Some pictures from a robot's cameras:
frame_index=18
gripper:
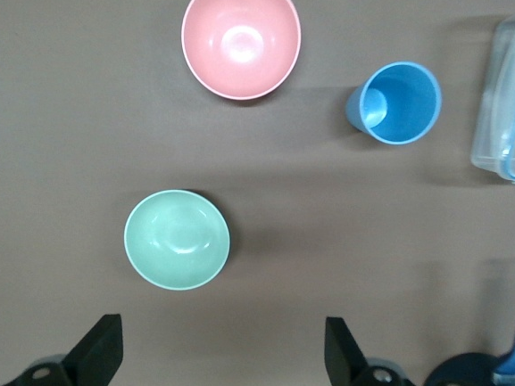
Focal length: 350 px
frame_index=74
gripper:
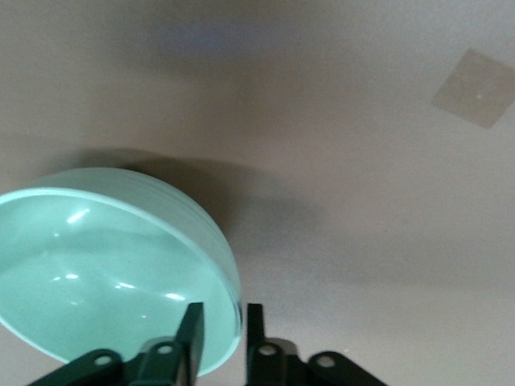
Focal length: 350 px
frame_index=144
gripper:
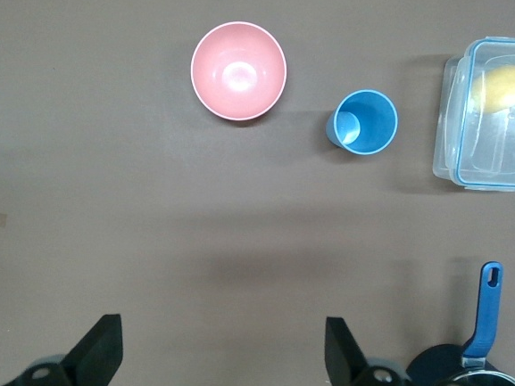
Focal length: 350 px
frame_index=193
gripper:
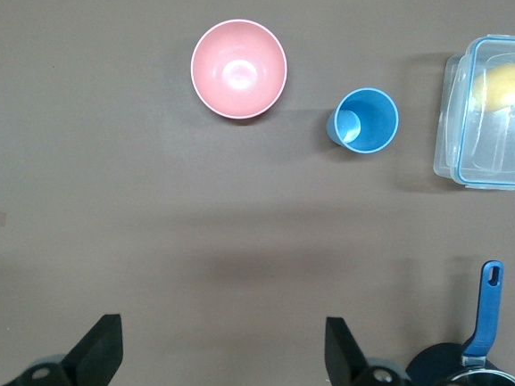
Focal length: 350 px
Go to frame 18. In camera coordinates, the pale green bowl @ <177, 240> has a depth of 48.7 centimetres.
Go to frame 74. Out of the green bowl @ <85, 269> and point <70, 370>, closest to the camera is point <70, 370>.
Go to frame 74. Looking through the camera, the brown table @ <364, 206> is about 17.8 centimetres away.
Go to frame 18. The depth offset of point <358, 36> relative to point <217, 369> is -9.3 centimetres.
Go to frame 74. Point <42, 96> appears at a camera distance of 16.2 centimetres.
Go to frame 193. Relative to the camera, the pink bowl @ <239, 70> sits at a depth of 52.4 centimetres.
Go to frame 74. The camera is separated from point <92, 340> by 19.3 centimetres.
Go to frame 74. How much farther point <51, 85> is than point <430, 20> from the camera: 2.8 centimetres.
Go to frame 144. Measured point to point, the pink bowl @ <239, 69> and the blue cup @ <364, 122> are 20.8 centimetres apart.
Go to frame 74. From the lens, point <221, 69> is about 14.7 centimetres away.
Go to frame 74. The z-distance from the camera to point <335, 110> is 15.3 centimetres.
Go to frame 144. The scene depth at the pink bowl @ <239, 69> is 52.5 centimetres.
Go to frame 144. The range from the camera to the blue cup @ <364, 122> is 53.5 centimetres.
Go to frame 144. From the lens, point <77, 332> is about 57.7 centimetres away.
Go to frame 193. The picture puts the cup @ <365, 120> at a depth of 53.1 centimetres.
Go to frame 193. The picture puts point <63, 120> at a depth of 53.6 centimetres.
